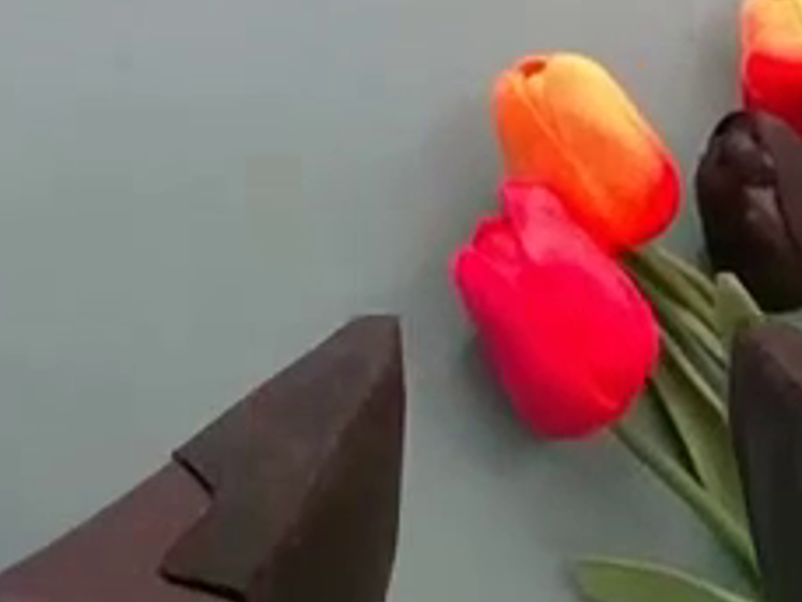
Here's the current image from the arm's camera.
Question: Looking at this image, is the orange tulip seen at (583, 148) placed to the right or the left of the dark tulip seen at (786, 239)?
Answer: left

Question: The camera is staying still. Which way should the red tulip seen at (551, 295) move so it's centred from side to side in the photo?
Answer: left

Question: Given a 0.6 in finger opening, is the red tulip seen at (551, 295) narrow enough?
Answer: No.

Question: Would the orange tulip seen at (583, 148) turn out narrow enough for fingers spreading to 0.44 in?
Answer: No.

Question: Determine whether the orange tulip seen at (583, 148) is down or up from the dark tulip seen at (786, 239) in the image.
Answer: up

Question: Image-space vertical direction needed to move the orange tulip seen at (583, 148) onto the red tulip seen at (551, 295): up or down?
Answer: down

